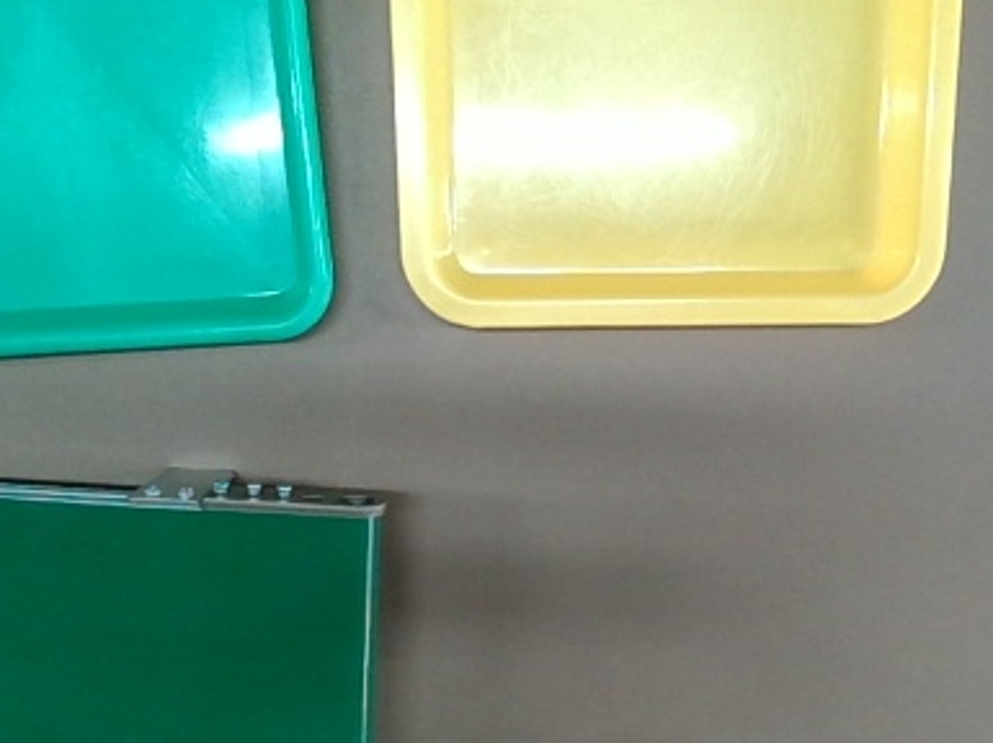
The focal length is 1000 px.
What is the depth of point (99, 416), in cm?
51.1
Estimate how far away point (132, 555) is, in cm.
45.6
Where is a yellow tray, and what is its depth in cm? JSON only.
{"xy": [677, 45], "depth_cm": 48.6}
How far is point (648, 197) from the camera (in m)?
0.500
